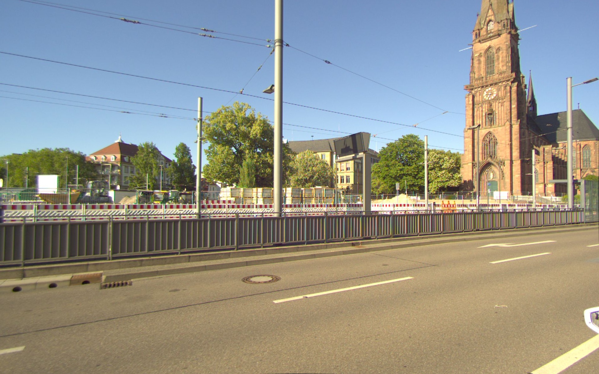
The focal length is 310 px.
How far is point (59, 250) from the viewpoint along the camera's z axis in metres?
6.25

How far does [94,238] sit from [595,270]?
10.7 m

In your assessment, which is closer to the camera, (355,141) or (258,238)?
(258,238)

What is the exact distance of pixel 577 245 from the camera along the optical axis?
10209 millimetres

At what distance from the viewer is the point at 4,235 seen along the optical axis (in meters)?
5.83

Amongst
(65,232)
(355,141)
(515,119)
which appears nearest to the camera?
(65,232)

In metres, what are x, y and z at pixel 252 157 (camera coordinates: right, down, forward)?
(-9.70, -6.07, 60.71)

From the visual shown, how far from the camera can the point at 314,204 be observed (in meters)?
26.1

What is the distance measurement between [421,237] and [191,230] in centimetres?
810

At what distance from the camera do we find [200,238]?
25.0 ft

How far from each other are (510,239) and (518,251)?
3278 mm

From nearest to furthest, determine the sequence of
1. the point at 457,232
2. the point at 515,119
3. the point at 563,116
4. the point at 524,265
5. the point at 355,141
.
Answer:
1. the point at 524,265
2. the point at 355,141
3. the point at 457,232
4. the point at 563,116
5. the point at 515,119

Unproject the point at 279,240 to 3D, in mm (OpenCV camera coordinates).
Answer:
(-635, 1395, 8701)

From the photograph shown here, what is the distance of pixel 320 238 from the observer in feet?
31.1

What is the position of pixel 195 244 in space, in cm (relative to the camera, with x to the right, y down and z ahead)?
(-261, 131, 757)

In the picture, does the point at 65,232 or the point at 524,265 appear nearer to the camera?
the point at 65,232

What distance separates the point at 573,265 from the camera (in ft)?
23.0

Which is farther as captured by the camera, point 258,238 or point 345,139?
point 345,139

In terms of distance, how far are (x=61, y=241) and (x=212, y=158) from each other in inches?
2503

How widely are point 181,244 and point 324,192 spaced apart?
20883mm

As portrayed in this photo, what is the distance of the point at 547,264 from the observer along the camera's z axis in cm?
712

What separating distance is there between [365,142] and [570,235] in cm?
1047

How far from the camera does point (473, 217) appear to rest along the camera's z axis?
44.7 feet
